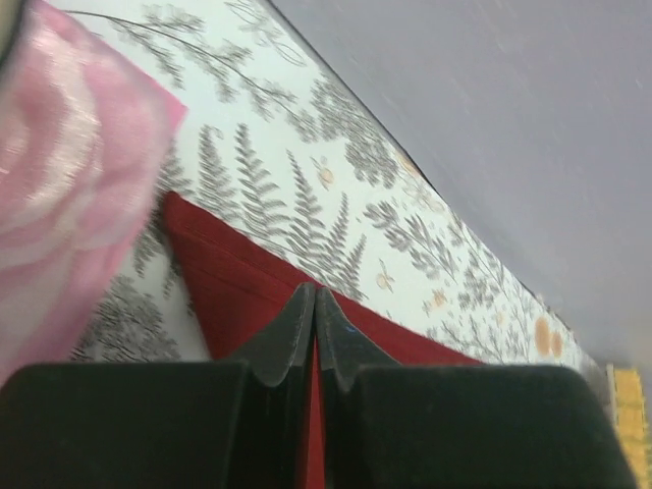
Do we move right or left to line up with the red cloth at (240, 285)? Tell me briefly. Confirmed: left.
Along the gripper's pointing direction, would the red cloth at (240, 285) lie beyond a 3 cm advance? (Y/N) N
